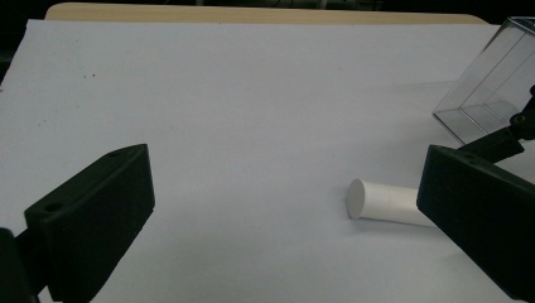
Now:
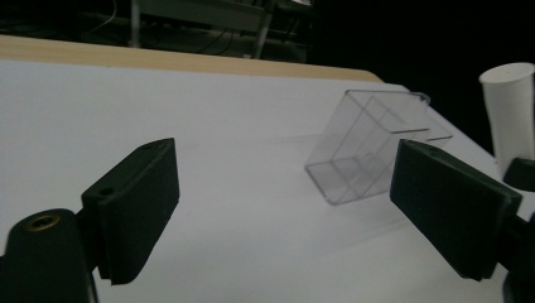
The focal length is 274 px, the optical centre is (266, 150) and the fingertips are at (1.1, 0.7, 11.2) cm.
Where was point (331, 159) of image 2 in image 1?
[460, 106]
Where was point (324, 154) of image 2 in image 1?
[455, 101]
